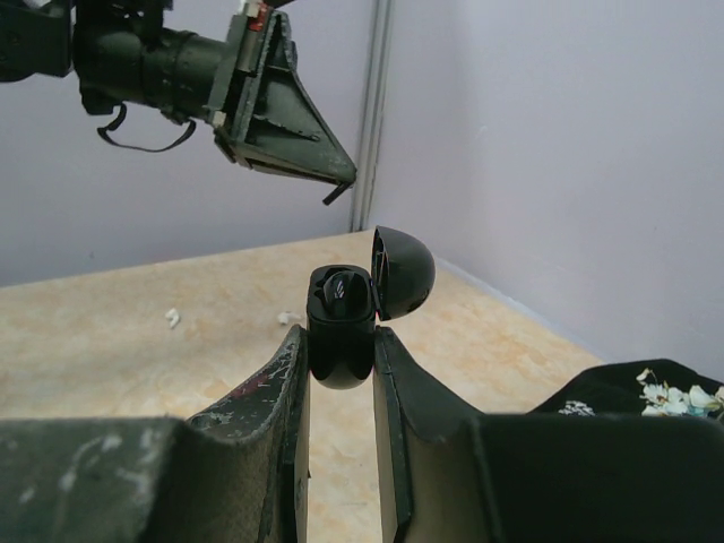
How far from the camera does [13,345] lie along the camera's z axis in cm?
48.0

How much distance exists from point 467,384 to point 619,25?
1.517 feet

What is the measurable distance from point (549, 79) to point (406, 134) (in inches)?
11.67

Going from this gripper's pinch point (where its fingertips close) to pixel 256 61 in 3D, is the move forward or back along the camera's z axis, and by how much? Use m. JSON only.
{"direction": "forward", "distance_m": 0.145}

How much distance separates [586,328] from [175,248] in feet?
2.210

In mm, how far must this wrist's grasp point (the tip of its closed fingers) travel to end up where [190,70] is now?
244

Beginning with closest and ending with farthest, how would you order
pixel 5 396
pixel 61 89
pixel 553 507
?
pixel 553 507 → pixel 5 396 → pixel 61 89

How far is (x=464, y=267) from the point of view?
2.609 feet

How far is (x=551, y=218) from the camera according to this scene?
0.642m

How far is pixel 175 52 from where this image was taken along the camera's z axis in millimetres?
295

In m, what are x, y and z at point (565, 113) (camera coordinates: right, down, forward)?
(0.275, -0.219, 0.596)

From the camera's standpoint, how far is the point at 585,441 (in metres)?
0.033

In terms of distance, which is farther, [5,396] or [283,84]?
[5,396]

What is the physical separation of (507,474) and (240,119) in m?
0.301

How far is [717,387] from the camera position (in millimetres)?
427

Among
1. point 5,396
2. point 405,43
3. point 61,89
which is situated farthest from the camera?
point 405,43

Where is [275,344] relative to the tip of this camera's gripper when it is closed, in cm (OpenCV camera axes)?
(-10.2, 6.5, 39.4)

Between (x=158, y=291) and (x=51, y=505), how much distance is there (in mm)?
645

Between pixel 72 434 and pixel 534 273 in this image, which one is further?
pixel 534 273

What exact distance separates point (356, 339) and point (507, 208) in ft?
2.073

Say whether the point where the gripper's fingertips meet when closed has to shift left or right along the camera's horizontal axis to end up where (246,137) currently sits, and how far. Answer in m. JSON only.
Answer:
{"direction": "left", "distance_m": 0.074}

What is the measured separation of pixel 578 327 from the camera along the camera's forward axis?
25.10 inches

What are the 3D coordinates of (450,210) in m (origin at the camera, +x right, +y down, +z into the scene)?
(0.160, -0.115, 0.797)

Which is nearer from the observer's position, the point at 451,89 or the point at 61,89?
the point at 61,89

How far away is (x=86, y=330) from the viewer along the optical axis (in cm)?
51.8

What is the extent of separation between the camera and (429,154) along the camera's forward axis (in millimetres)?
811

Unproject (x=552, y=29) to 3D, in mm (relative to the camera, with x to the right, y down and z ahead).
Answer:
(255, -328, 587)
